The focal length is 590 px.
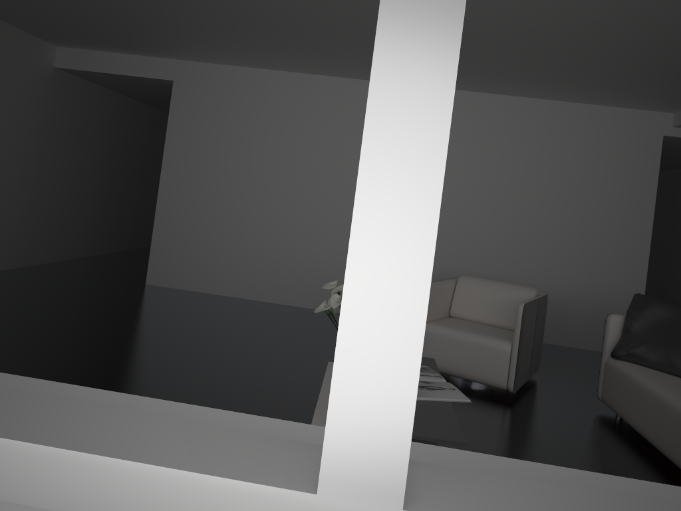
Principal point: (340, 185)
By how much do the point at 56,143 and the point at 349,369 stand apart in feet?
23.5

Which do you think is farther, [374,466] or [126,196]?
[126,196]

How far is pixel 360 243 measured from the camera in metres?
0.55

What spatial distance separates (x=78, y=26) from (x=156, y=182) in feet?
15.0

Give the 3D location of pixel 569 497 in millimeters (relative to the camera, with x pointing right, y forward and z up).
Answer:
(236, 604, -322)

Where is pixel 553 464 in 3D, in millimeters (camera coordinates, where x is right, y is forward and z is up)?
(1088, 2990, -1423)

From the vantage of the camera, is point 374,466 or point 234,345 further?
point 234,345

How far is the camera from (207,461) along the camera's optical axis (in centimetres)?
58

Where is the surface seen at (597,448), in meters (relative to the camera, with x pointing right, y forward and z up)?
(1.44, 3.28, -1.48)

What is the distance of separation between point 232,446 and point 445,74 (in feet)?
1.45

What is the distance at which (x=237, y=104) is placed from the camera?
6403 mm

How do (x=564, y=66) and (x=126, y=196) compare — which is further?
(x=126, y=196)

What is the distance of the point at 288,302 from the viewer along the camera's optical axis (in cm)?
627

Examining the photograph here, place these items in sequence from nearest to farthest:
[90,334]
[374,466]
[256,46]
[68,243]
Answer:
[374,466], [90,334], [256,46], [68,243]

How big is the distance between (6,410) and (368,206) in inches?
18.1

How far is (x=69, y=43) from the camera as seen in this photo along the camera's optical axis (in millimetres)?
6372

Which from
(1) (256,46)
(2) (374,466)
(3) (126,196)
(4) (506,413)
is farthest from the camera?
(3) (126,196)

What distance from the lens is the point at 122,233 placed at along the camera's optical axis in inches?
346

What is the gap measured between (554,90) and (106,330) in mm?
4497

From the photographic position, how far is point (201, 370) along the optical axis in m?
3.74

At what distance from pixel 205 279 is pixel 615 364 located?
13.6 ft

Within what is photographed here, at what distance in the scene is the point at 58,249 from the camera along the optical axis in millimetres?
7157

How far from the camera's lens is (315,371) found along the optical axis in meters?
4.04
